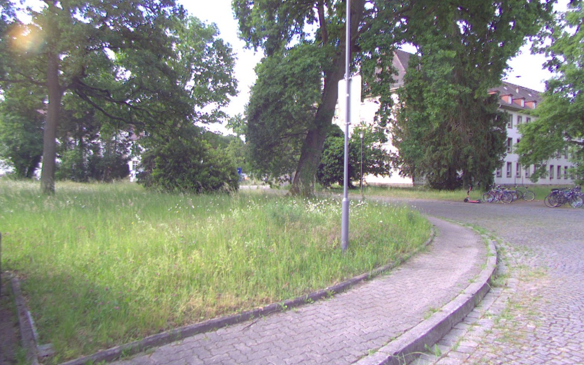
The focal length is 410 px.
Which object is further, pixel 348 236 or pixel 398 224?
pixel 398 224

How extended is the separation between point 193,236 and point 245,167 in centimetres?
1584

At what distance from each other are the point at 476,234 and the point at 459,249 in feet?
8.80

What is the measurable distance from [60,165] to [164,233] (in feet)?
123

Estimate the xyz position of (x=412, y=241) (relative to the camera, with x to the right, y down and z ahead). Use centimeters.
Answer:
(240, 114, 843)

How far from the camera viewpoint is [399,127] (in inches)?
1456

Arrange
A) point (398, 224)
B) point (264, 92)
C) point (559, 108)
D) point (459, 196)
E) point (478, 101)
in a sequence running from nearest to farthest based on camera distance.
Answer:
point (398, 224) → point (264, 92) → point (459, 196) → point (478, 101) → point (559, 108)

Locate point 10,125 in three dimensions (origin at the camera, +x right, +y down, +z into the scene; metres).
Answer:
(-28.37, -5.51, 38.68)

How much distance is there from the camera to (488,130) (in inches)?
1323

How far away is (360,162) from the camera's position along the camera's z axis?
4312 centimetres

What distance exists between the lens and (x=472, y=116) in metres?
33.1

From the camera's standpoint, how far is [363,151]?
40.2 m

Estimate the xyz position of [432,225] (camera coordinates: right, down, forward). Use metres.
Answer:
(3.97, 1.18, 11.95)

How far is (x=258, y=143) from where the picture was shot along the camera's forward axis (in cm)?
2035

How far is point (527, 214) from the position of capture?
1755 cm

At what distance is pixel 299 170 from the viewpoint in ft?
68.7

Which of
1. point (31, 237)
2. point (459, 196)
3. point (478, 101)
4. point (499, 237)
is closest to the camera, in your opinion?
point (31, 237)

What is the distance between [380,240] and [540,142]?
46565 mm

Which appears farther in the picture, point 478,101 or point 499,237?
point 478,101

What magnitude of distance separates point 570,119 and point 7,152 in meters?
54.2

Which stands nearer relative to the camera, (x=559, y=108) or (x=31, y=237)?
(x=31, y=237)

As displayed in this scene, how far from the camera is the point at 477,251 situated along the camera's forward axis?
8.54m

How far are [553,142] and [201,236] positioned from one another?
44.3 m
